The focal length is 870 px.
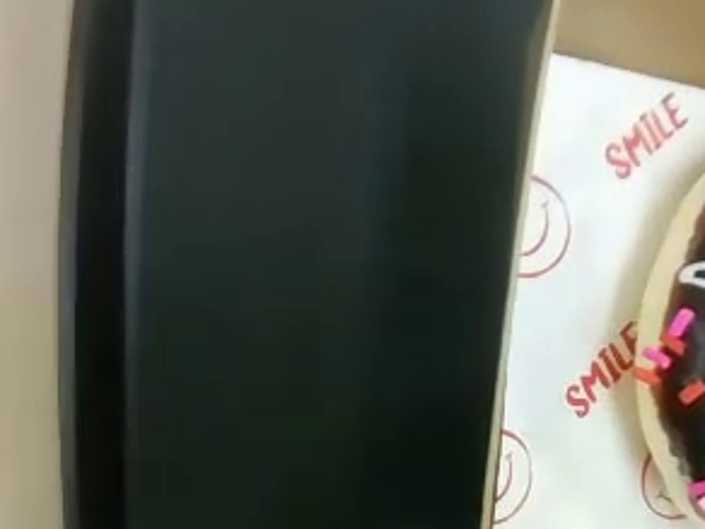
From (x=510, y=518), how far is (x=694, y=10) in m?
0.09

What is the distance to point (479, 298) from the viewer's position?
225mm

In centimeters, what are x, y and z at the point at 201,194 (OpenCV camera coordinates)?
(-3.8, -1.8, 21.8)

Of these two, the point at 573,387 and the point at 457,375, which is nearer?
the point at 573,387

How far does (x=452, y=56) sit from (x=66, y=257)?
0.362ft

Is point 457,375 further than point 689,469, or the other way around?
point 457,375

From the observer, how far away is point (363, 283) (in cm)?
22.2

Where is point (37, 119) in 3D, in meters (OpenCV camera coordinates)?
(-0.081, -0.039, 0.214)

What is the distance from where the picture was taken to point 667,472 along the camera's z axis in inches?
5.18

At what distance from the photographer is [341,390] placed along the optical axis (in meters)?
0.22

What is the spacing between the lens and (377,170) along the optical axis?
0.22 metres

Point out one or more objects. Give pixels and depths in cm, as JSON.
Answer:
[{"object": "black tray", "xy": [293, 283], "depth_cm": 22.0}]

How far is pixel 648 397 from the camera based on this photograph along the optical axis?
0.13m

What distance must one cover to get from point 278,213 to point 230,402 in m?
0.05

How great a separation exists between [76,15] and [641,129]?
0.455ft

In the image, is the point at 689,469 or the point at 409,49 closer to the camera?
the point at 689,469

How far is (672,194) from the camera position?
0.472 feet

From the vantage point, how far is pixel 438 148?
224mm
